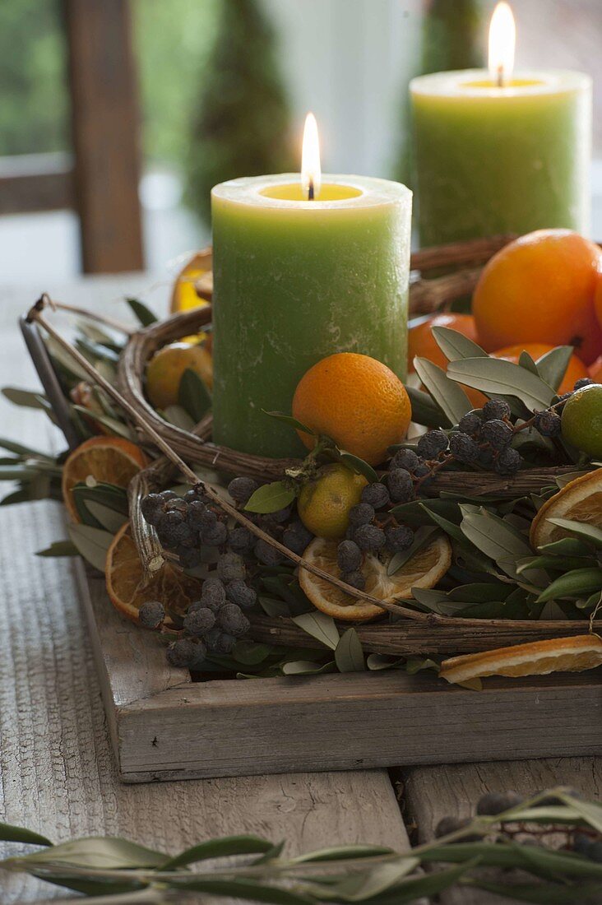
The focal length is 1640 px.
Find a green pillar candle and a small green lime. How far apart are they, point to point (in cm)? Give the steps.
Green pillar candle: at (302, 293), depth: about 58.6 cm
Small green lime: at (330, 500), depth: about 55.7 cm
Difference in the image plane: about 7.4 cm
Depth difference = 58.6 - 55.7 = 2.9 cm
Distance = sqrt(difference in the image plane^2 + depth difference^2) = sqrt(7.4^2 + 2.9^2) = 7.9 cm
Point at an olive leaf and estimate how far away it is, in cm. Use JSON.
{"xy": [502, 380], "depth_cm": 57.4}
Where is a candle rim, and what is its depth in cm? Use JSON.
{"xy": [359, 183], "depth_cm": 61.9}
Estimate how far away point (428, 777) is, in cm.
53.1
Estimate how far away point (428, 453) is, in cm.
55.4
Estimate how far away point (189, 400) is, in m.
0.667
